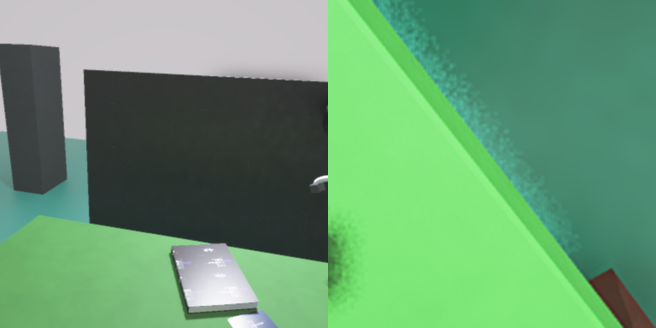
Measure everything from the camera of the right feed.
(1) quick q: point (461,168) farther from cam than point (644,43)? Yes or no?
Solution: No.
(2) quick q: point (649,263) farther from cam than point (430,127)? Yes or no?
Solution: Yes.
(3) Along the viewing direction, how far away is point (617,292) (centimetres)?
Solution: 123.9 cm.
